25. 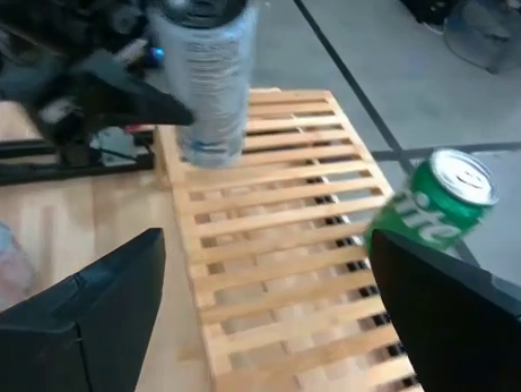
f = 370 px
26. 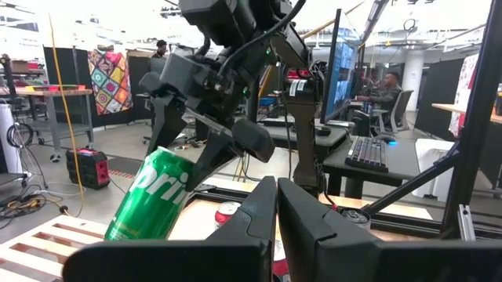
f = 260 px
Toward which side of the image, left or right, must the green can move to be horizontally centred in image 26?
right
